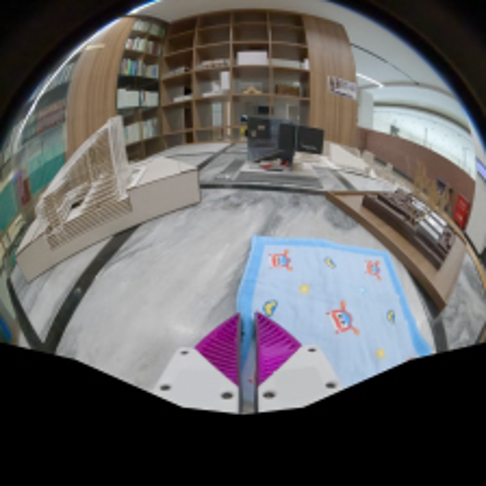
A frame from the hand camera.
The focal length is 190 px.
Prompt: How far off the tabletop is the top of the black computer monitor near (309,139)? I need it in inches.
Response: 7.1 inches

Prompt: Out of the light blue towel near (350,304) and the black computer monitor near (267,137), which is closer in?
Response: the light blue towel

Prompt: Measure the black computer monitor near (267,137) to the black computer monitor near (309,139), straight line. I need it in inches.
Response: 8.3 inches

